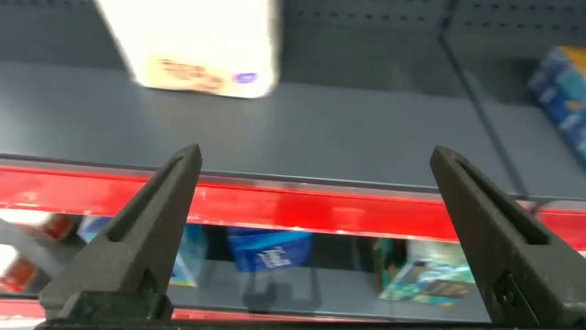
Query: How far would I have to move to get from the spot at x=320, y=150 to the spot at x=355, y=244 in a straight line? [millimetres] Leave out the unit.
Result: 452
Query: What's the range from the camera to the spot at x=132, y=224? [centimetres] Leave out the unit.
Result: 8.1
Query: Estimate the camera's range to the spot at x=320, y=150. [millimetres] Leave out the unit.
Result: 279
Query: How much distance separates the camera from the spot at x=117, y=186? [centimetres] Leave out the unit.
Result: 25.2
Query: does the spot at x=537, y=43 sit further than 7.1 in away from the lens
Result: Yes.
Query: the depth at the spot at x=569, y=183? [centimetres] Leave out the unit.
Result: 26.7
